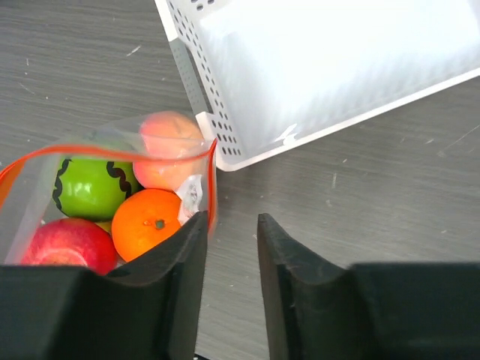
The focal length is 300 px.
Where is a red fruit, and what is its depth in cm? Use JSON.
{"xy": [65, 241], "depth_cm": 24.1}
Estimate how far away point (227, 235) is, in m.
0.370
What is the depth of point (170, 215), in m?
0.250
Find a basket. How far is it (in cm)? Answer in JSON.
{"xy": [287, 74], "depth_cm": 33.9}
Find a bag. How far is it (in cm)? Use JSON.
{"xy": [100, 195], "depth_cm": 25.9}
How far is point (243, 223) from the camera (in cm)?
36.4
